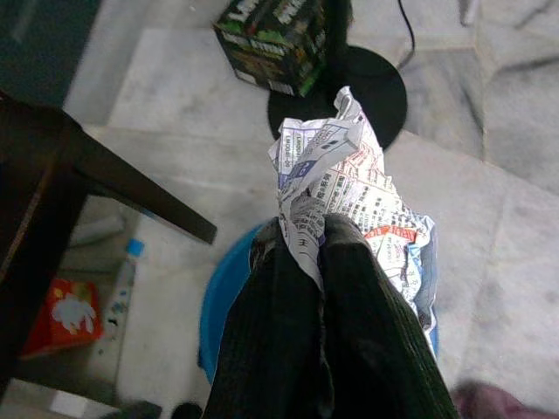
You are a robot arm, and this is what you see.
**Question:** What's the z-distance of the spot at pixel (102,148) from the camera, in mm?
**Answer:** I'd estimate 358mm.

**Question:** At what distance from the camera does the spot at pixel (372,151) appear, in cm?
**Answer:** Somewhere near 13cm.

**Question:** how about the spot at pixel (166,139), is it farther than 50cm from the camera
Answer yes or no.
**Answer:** Yes.

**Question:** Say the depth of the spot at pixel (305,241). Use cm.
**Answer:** Estimated at 7cm.

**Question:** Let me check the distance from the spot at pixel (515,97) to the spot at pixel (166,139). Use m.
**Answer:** Roughly 0.72m in a straight line.

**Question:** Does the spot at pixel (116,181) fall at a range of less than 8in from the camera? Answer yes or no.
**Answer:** No.

